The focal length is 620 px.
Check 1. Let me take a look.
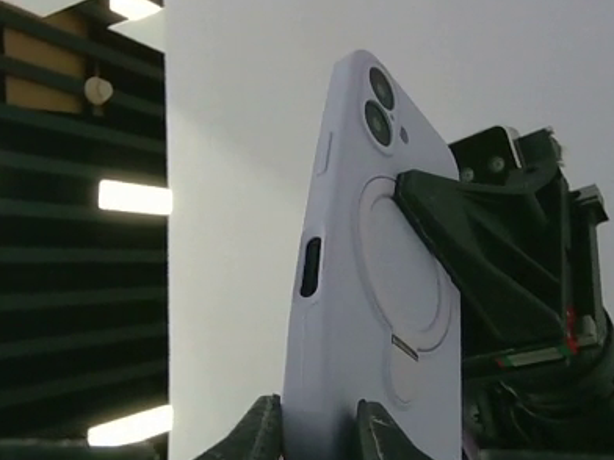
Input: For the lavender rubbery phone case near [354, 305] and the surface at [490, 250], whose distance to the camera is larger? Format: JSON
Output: {"estimate": "surface at [490, 250]"}
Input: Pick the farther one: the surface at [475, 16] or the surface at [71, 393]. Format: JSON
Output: {"estimate": "surface at [71, 393]"}
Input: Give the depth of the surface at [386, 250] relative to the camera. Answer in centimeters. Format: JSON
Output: {"estimate_cm": 19.1}
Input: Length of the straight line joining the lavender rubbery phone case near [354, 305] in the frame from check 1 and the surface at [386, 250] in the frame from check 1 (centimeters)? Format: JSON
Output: {"estimate_cm": 2.8}
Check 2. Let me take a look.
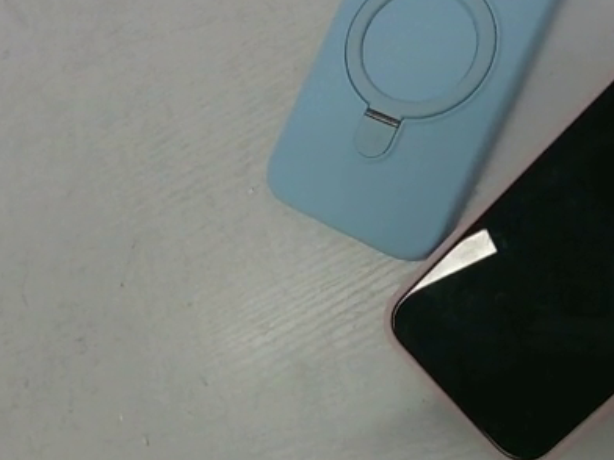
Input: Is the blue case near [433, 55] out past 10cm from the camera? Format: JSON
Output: {"estimate": true}
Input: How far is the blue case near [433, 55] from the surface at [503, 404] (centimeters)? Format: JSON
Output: {"estimate_cm": 11.6}
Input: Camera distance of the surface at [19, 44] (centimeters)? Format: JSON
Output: {"estimate_cm": 28.2}
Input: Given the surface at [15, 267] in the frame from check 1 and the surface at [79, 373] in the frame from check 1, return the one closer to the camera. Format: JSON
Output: {"estimate": "surface at [15, 267] in the frame from check 1"}
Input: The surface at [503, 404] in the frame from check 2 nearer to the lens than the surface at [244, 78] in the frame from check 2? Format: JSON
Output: {"estimate": true}
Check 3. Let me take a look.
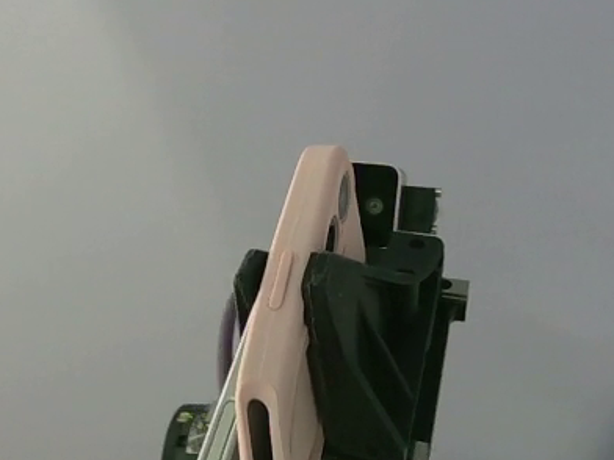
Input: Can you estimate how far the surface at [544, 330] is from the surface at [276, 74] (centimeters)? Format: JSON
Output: {"estimate_cm": 38.2}
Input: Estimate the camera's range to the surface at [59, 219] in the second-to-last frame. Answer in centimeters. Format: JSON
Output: {"estimate_cm": 28.1}
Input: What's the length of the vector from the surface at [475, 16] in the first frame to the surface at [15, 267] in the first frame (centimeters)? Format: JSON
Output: {"estimate_cm": 173.0}
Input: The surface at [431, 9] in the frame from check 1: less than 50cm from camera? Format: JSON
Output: {"estimate": false}
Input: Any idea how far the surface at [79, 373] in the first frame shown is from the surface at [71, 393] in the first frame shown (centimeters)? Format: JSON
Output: {"estimate_cm": 7.7}
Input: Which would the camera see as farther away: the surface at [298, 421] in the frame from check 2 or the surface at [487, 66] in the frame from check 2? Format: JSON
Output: {"estimate": "surface at [298, 421] in the frame from check 2"}
